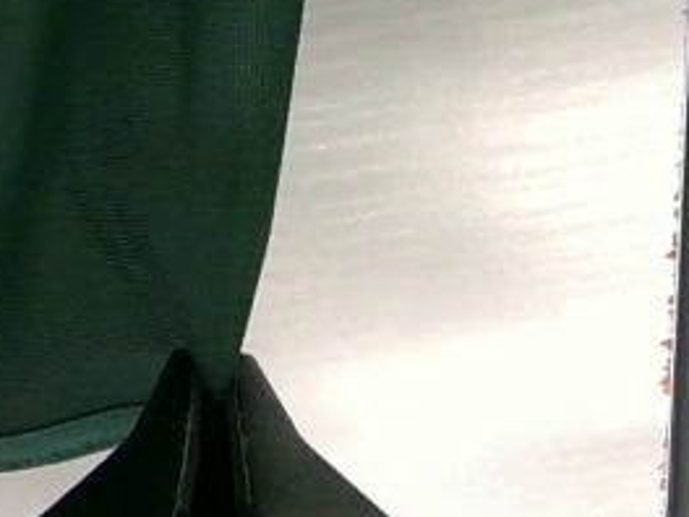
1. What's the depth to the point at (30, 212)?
Approximately 18.8 centimetres.
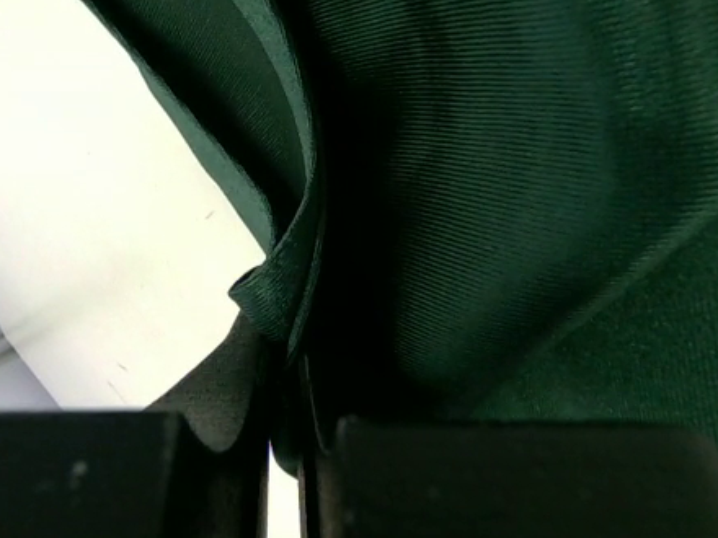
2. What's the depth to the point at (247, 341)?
Approximately 10.8 centimetres.
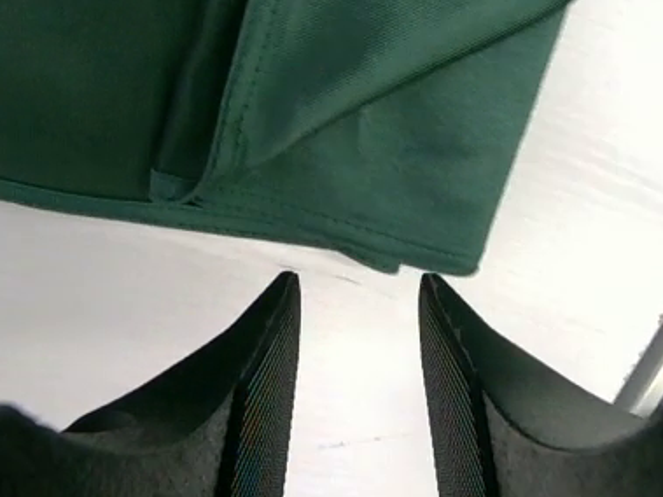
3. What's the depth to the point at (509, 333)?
Approximately 23.8 centimetres.
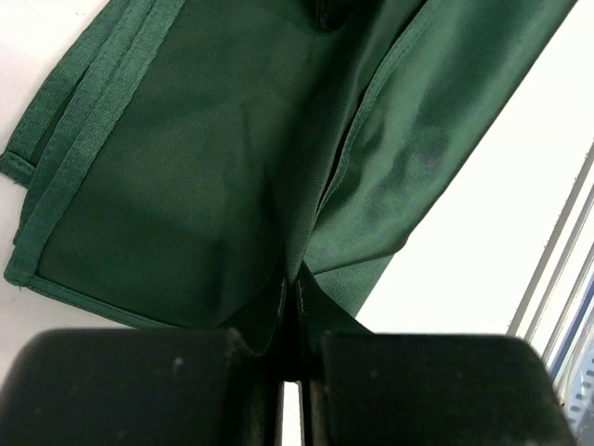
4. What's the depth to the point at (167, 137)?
Approximately 14.3 centimetres.
